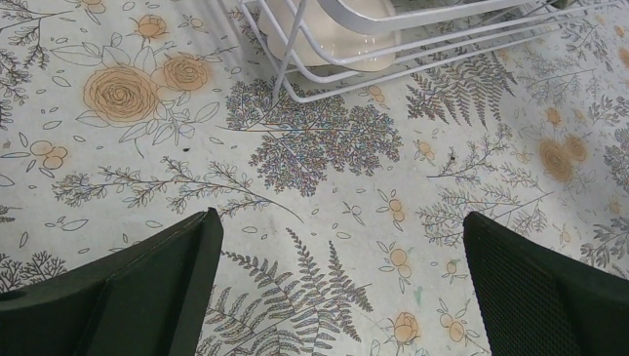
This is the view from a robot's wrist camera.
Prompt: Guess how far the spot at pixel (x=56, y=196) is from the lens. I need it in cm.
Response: 21.9 centimetres

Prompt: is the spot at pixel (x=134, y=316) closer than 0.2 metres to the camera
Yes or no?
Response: Yes

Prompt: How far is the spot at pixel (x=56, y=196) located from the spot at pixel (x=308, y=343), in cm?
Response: 15.1 centimetres

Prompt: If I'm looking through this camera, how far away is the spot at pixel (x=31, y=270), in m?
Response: 0.203 metres

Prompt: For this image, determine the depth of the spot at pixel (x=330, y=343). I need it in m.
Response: 0.239 metres

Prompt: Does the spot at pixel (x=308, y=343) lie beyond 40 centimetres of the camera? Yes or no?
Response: No

